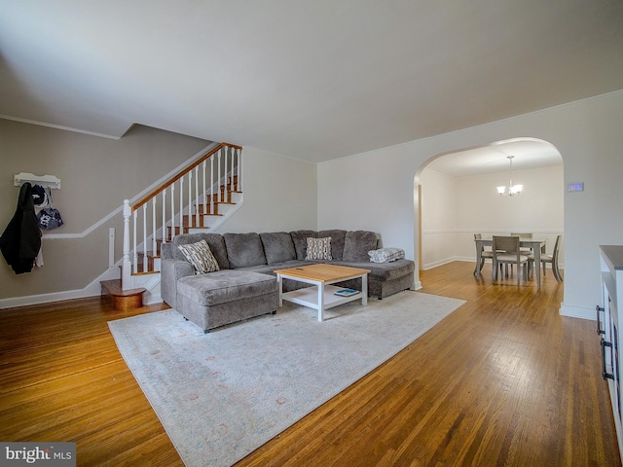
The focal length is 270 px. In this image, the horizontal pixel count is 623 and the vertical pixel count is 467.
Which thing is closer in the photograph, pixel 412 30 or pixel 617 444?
pixel 617 444

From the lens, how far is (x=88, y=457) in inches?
49.3

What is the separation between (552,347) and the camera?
2.38 meters

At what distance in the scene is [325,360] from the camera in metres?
2.16

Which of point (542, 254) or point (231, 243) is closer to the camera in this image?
point (231, 243)

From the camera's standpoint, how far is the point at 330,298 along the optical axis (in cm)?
331

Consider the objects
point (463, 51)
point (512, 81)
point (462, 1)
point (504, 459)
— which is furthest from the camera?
point (512, 81)

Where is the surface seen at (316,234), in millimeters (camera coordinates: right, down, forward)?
(110, 30, 5605)

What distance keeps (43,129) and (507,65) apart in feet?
18.8

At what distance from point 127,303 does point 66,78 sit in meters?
2.53

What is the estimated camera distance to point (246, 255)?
14.2 ft

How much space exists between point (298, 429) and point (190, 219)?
12.1 ft

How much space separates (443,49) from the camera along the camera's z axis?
2.14 metres

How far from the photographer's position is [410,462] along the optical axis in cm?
124

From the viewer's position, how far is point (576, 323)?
116 inches

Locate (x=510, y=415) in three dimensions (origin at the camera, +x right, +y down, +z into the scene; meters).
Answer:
(1.13, 1.04, 1.54)

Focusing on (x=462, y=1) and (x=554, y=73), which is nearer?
(x=462, y=1)

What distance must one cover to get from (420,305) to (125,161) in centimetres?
515

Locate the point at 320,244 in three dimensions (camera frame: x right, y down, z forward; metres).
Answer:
(0.17, 0.21, 5.10)

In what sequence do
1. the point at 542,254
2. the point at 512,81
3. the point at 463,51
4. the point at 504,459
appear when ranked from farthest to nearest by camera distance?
the point at 542,254, the point at 512,81, the point at 463,51, the point at 504,459

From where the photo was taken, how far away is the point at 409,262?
4.41 meters

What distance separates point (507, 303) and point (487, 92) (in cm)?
272

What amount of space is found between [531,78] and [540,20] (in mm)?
899
